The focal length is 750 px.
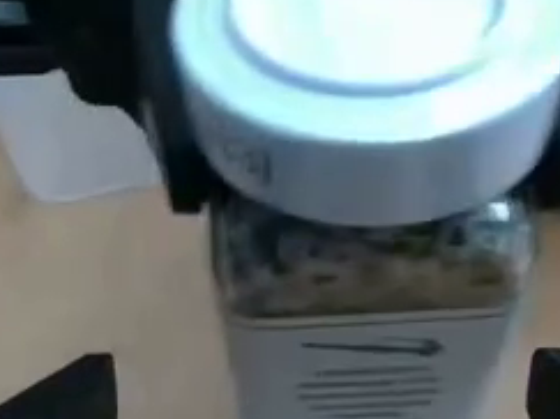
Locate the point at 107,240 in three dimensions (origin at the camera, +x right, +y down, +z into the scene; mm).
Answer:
(-73, 13, 314)

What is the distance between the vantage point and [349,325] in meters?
0.09

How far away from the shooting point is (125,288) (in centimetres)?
28.8

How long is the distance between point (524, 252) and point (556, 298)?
0.20 metres

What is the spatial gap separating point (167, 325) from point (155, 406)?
0.04 m

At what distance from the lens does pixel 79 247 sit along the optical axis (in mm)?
312

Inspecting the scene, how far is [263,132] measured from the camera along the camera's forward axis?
69mm

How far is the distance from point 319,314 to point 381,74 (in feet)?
0.09

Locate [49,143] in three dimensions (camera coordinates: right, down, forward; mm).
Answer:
(-98, -28, 318)

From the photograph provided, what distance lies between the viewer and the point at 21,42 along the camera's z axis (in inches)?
6.76

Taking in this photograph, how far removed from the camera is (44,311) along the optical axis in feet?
0.92

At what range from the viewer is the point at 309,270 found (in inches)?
3.16

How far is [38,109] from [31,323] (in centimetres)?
8.9

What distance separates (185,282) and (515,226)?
8.60 inches

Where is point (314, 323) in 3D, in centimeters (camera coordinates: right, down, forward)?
(0.4, 1.3, 8.5)

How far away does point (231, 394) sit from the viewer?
0.24 meters

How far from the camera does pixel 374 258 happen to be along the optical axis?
0.08 metres

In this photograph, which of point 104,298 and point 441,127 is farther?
point 104,298

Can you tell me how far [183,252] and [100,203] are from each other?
5.7 centimetres
